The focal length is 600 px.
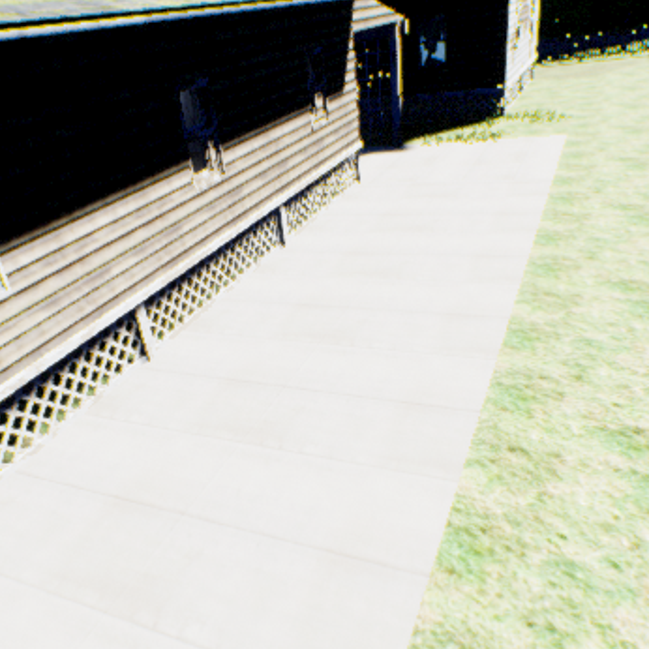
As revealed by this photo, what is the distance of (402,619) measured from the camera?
4.63 metres

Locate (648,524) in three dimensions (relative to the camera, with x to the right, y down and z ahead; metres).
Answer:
(2.80, 1.77, 5.36)

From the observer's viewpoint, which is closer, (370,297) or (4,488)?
(4,488)

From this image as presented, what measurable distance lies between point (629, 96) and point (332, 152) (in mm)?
14844

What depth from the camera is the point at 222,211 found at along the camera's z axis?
35.0ft

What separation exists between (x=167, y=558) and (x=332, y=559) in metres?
1.56

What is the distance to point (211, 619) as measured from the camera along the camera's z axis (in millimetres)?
4745

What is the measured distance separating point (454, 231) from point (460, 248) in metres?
1.02

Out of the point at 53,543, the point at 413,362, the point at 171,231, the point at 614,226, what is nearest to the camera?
the point at 53,543

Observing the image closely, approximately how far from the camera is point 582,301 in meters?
9.39

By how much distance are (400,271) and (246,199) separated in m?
3.17

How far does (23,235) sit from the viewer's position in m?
6.74

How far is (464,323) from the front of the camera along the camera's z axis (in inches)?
358

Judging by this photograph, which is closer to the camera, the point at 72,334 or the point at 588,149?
the point at 72,334

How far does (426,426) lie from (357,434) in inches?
31.2

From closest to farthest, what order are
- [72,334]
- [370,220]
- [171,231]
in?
[72,334], [171,231], [370,220]

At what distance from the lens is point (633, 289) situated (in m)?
9.55

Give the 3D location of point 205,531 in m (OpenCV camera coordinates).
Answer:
(-1.18, 2.05, 5.67)

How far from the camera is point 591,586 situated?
15.8 feet

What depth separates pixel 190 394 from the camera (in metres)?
8.02

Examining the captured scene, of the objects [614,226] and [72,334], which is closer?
[72,334]

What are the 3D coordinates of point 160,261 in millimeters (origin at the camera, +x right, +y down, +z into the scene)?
(-2535, -934, 9121)

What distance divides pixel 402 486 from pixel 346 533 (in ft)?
2.76
